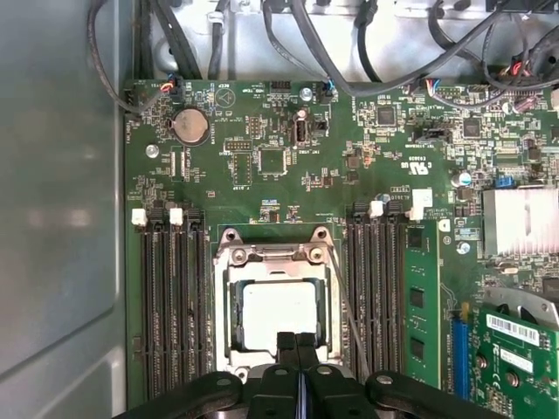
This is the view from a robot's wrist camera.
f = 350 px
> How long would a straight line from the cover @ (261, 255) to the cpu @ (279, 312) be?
That's roughly 35 millimetres.
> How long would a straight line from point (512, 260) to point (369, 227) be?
That's roughly 100 millimetres.
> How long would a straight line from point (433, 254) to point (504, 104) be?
That's roughly 123 millimetres.
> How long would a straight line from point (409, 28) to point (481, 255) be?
That's roughly 162 millimetres.
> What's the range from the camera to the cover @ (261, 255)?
Depth: 206 millimetres.
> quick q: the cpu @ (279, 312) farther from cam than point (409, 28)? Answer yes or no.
No
